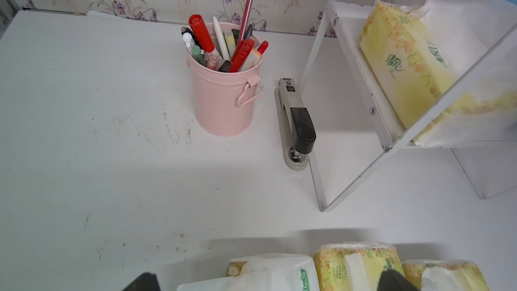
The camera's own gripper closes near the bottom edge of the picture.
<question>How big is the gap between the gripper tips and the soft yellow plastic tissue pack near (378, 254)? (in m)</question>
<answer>about 0.212 m</answer>
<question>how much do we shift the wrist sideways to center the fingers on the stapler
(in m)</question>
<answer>0.035 m right</answer>
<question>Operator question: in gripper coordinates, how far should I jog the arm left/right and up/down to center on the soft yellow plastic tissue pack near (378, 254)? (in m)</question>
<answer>0.121 m right, 0.126 m down</answer>
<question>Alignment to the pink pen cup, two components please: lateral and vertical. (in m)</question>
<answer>0.056 m left, 0.019 m up</answer>
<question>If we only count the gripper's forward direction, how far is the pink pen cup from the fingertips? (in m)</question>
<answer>about 0.222 m</answer>
